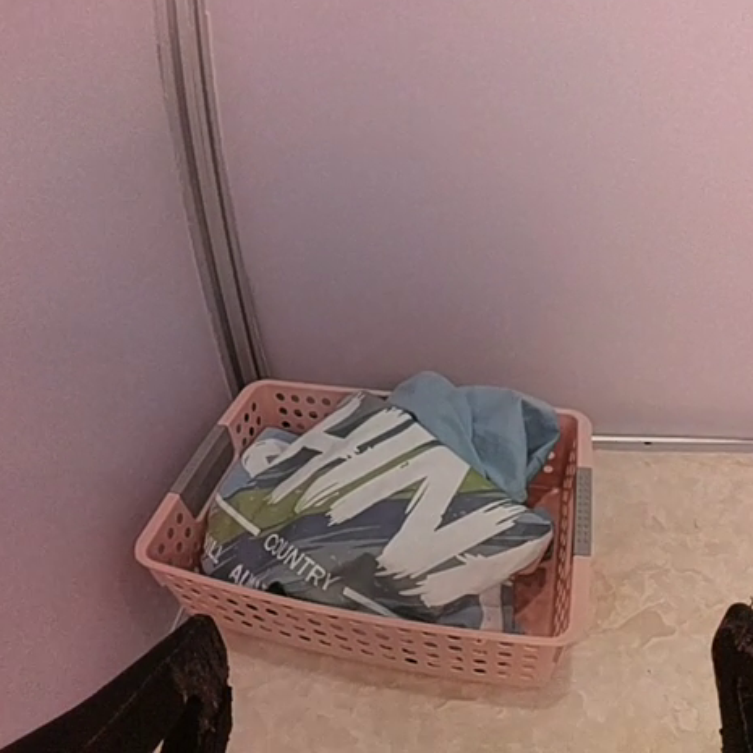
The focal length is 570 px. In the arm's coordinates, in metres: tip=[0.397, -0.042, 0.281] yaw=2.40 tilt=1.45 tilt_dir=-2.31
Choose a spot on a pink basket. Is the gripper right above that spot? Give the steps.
Pink basket: at (386, 643)
Spot straight below the gripper: below the picture
Error right in the picture ≈ -0.048 m
Error up in the picture ≈ 0.125 m
Picture right, in the arm's axes = (cos(yaw), sin(yaw)) = (cos(2.40), sin(2.40)) = (-0.737, 0.675)
Picture up, in the arm's axes = (-sin(yaw), cos(yaw)) = (-0.675, -0.737)
Move = error right * picture right + error up * picture up = -0.048 * (-0.737, 0.675) + 0.125 * (-0.675, -0.737) = (-0.049, -0.125) m
Goal = tip + move = (0.397, -0.042) + (-0.049, -0.125) = (0.348, -0.167) m
Distance to move = sqrt((-0.049)^2 + (-0.125)^2) = 0.134 m
Lined up (within 0.02 m)? 0.134 >= 0.02, so no
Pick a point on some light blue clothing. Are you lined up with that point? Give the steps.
Light blue clothing: at (501, 429)
Spot straight below the gripper: below the picture
Error right in the picture ≈ 0.029 m
Error up in the picture ≈ 0.280 m
Picture right, in the arm's axes = (cos(yaw), sin(yaw)) = (cos(2.40), sin(2.40)) = (-0.737, 0.675)
Picture up, in the arm's axes = (-sin(yaw), cos(yaw)) = (-0.675, -0.737)
Move = error right * picture right + error up * picture up = 0.029 * (-0.737, 0.675) + 0.280 * (-0.675, -0.737) = (-0.210, -0.187) m
Goal = tip + move = (0.397, -0.042) + (-0.210, -0.187) = (0.187, -0.229) m
Distance to move = sqrt((-0.210)^2 + (-0.187)^2) = 0.281 m
Lined up (within 0.02 m)? 0.281 >= 0.02, so no
